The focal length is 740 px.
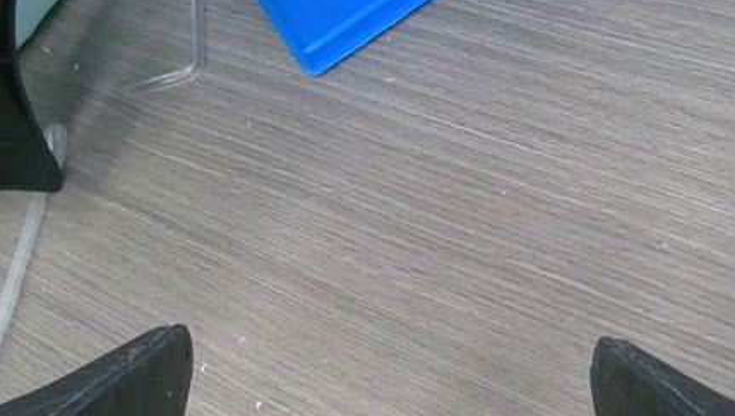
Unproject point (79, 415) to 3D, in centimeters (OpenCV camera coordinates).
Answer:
(-3.9, 2.8, 10.1)

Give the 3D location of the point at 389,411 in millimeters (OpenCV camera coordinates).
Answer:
(10, 88, 314)

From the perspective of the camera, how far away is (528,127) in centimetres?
34.8

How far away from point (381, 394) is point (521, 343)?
0.065 meters

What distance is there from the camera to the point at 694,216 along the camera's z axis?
0.308 metres

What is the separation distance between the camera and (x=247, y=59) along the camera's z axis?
414mm

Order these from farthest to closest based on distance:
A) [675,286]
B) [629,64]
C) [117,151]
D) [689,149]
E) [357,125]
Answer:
[117,151]
[357,125]
[629,64]
[689,149]
[675,286]

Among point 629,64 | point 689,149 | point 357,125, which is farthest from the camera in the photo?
point 357,125

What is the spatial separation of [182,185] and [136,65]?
0.292ft

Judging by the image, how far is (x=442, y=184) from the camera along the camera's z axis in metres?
0.349

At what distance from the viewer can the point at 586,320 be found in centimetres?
30.5

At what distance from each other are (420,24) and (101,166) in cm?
18.9

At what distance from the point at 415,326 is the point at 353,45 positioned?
15.1 cm

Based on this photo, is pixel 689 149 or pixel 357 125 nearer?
pixel 689 149

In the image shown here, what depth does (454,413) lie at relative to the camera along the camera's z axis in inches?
12.04

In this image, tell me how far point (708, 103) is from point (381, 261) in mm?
162

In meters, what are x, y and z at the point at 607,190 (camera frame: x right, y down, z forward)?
(0.106, -0.007, 0.324)

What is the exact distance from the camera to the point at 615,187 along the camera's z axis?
32.3 centimetres

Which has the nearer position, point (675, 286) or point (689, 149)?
point (675, 286)

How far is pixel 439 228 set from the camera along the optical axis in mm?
341

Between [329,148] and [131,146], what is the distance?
0.117 metres

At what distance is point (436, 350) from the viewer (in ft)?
1.047

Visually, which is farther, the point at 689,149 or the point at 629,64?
the point at 629,64
